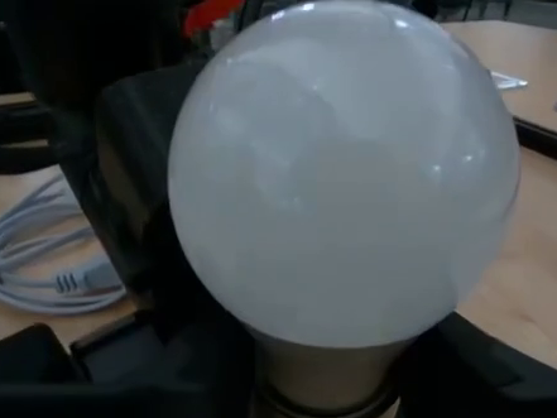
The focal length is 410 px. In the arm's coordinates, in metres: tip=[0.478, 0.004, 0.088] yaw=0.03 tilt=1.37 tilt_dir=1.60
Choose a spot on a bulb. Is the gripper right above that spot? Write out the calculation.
Bulb: pixel (342, 176)
Going straight down, the gripper lands: below the image
Gap right in the image ≈ -0.001 m
Gap up in the image ≈ -0.030 m (measured in the arm's xy plane; from this camera angle, the point appears above the landing spot)
Image right, in the arm's axes = (cos(yaw), sin(yaw)) = (cos(0.03), sin(0.03)) = (1.000, 0.030)
Image up, in the arm's axes = (-sin(yaw), cos(yaw)) = (-0.030, 1.000)
Move = gap right × image right + gap up × image up = -0.001 × (1.000, 0.030) + (-0.030) × (-0.030, 1.000) = (0.000, -0.030) m
Target = tip + move = (0.478, 0.004) + (0.000, -0.030) = (0.478, -0.026) m
Length of the move = √(0.000² + (-0.030)²) = 0.030 m
Lined up (within 0.02 m)? 0.030 ≥ 0.02, so no
